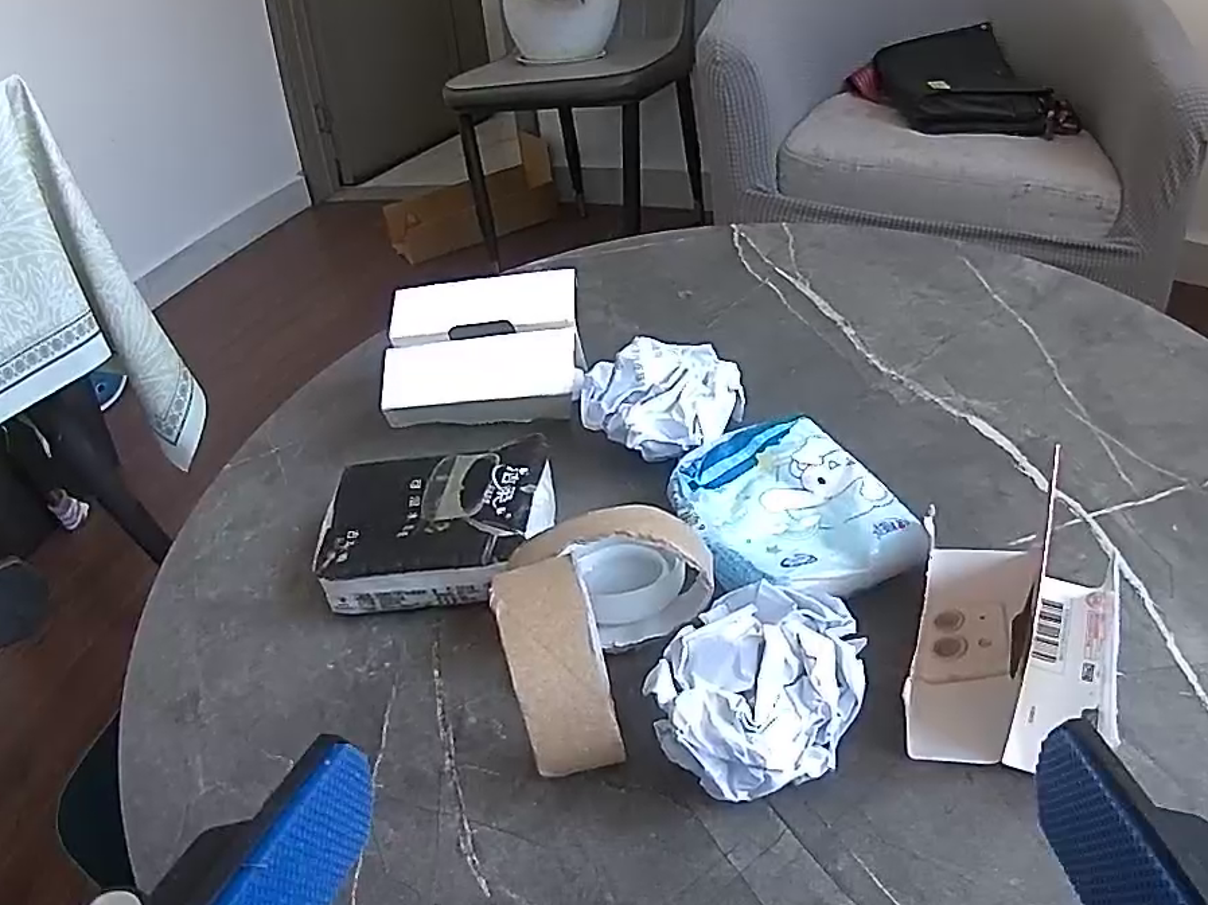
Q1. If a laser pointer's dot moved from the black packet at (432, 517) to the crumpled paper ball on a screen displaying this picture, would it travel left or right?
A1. right

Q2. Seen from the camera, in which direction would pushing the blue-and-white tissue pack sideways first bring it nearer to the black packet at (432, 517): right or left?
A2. left

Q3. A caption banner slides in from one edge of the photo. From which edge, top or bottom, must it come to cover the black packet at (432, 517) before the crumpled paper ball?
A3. top

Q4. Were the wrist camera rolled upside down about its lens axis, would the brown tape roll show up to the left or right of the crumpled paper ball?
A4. right

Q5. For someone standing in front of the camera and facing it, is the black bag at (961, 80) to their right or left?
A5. left

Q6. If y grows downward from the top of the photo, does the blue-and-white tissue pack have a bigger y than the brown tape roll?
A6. no

